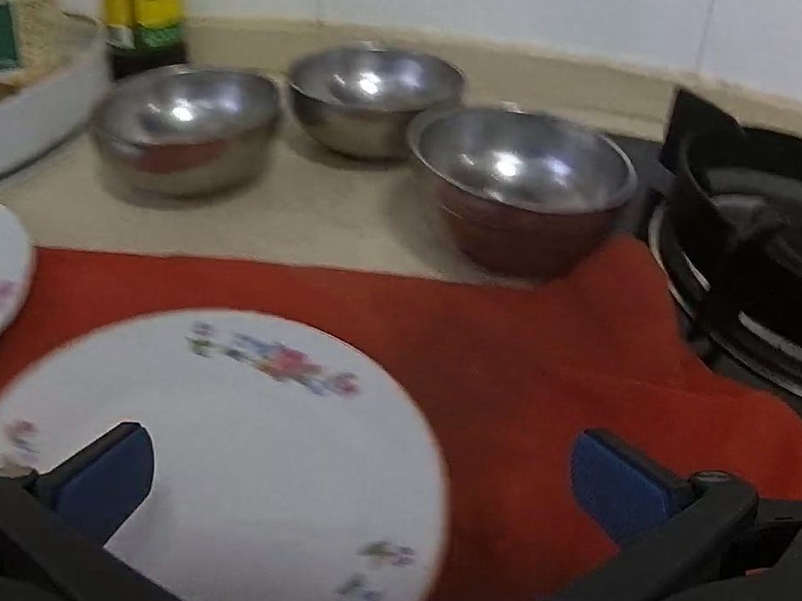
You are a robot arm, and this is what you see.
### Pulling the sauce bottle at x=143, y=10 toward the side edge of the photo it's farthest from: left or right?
right

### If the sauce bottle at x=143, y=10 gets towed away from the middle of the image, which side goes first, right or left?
left

